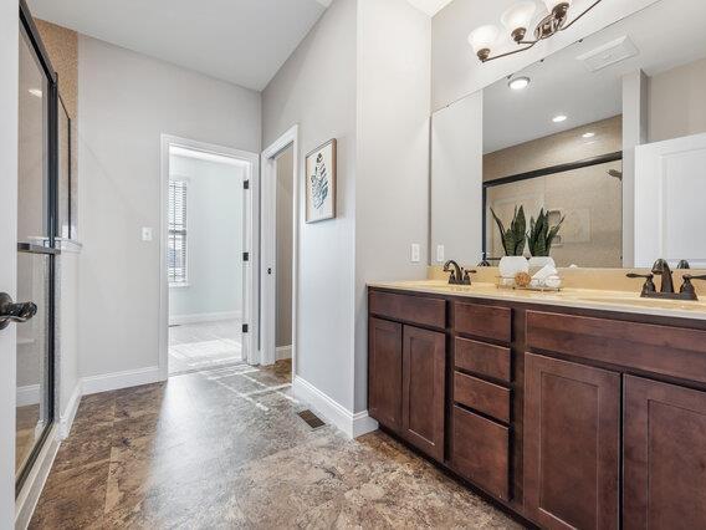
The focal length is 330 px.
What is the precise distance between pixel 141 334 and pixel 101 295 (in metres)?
0.43

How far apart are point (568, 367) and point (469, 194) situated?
1.26m

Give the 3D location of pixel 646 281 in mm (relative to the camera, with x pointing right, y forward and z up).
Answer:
(1173, 1324, -67)

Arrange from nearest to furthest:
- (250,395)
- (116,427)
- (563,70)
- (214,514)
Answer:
(214,514), (563,70), (116,427), (250,395)

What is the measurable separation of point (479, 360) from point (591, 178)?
102 centimetres

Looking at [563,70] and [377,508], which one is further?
[563,70]

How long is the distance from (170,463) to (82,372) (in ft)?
4.66

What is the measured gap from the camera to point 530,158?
1.83m

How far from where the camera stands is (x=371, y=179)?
2.05 meters

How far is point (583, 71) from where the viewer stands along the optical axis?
1.61 metres

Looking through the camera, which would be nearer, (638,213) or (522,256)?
(638,213)

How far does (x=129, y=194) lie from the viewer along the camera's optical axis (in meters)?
2.74

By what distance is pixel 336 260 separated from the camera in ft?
7.11

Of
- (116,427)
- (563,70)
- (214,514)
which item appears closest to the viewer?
(214,514)

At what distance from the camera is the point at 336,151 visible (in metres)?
2.16

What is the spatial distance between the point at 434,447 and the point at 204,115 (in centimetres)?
320

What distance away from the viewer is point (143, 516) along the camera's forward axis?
1.37m

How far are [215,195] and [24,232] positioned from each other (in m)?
4.51

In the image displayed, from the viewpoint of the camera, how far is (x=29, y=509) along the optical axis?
1371 mm

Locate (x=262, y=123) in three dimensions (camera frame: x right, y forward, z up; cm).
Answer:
(-89, 334, 141)

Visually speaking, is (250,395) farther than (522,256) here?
Yes

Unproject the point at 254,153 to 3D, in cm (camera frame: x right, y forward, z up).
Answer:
(-97, 332, 110)

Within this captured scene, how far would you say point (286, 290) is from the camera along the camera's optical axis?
11.4ft
